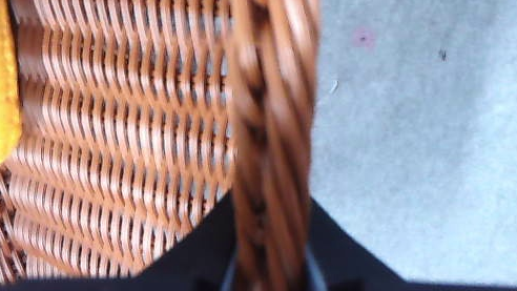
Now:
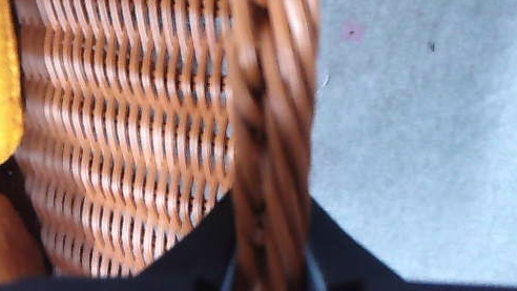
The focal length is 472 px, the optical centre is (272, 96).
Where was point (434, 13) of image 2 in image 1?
[447, 22]
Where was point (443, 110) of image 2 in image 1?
[452, 119]
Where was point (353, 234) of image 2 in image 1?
[355, 241]
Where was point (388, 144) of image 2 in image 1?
[394, 151]
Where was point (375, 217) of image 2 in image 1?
[378, 225]
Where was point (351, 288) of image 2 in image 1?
on the gripper
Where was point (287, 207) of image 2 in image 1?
on the gripper
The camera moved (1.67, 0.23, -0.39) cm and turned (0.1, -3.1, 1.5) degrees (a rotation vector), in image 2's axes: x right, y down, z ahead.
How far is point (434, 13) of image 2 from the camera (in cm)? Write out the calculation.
In image 1: (447, 22)
Lens distortion: small
Without the rotation = (447, 22) rotated by (-0.1, 3.1, -1.5) degrees = (475, 16)
Parallax in x = 475 - 434 = 41 px
Pixels from centre = 475 - 272 = 203 px
Depth = (focal length · move right - pixels from centre · move ahead) / parallax = (472 · 1.67 - 203 · (-0.39)) / 41 = (788.24 - (-79.17)) / 41 = 867.41 / 41 = 21.2 cm
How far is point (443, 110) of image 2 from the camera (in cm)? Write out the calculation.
In image 1: (452, 119)
Lens distortion: small
Without the rotation = (452, 119) rotated by (-0.1, 3.1, -1.5) degrees = (482, 115)
Parallax in x = 482 - 443 = 39 px
Pixels from centre = 482 - 272 = 210 px
Depth = (focal length · move right - pixels from centre · move ahead) / parallax = (472 · 1.67 - 210 · (-0.39)) / 39 = (788.24 - (-81.9)) / 39 = 870.14 / 39 = 22.3 cm
